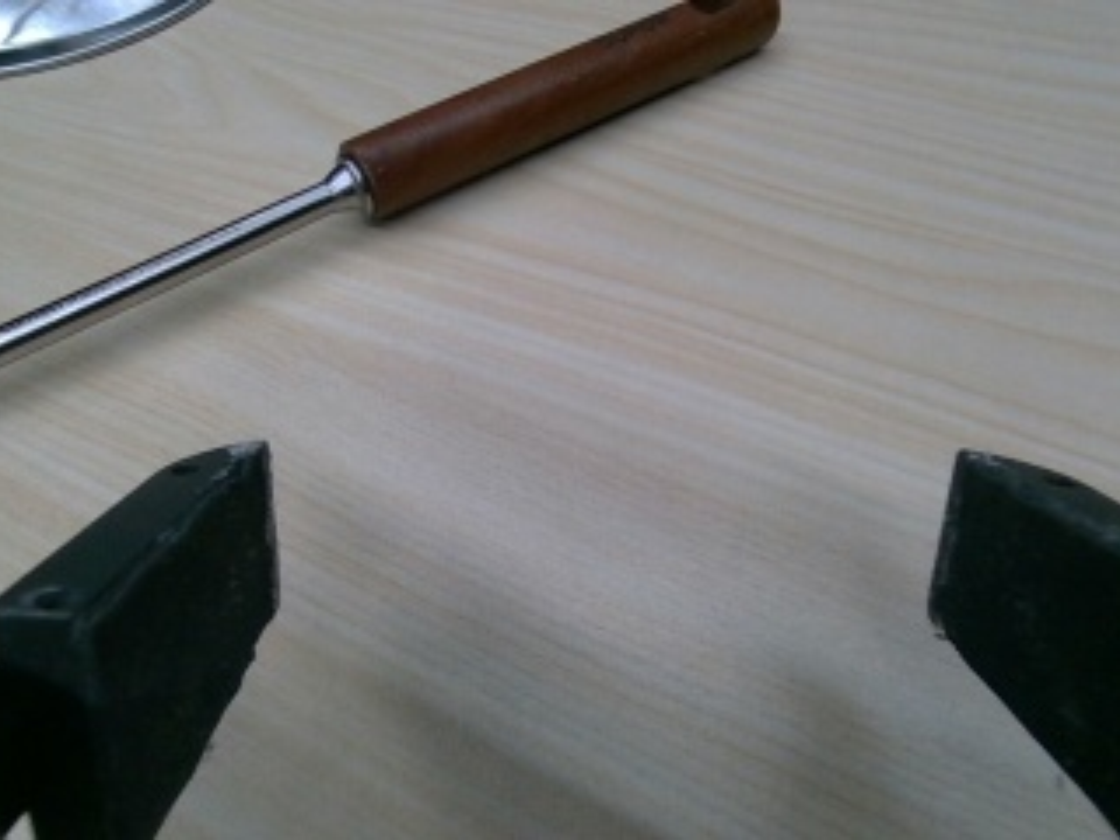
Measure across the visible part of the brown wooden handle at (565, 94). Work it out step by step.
Physical size ≈ 1.7 cm
Opposite edges: (550, 58), (580, 129)
Size in the image = √((580 - 550)² + (129 - 58)²) = 77 px
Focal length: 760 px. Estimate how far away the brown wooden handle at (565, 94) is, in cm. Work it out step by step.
Distance = focal length · physical size / size in the image = 760 · 1.7 / 77 = 16.8 cm
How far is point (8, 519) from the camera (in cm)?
13.0
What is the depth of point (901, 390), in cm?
14.2
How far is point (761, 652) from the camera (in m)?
0.12
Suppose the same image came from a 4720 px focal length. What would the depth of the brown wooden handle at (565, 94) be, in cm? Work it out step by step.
Distance = focal length · physical size / size in the image = 4720 · 1.7 / 77 = 104.2 cm
